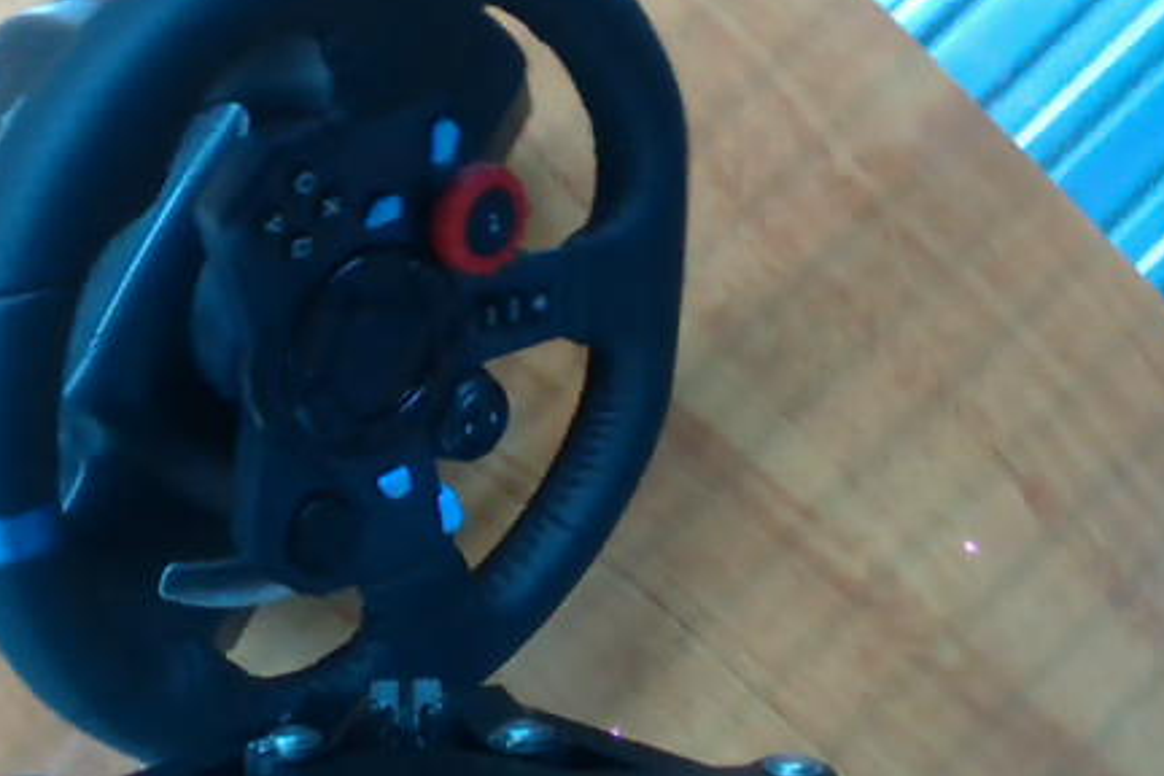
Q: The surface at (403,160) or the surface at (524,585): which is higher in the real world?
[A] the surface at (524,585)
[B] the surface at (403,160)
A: B
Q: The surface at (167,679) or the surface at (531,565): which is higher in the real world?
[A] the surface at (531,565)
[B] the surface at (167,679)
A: B
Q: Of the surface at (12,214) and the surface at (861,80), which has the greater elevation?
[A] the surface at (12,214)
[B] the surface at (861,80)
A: A
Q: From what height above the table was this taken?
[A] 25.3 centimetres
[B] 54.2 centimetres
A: B
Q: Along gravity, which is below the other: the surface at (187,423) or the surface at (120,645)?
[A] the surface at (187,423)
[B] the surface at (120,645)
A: A
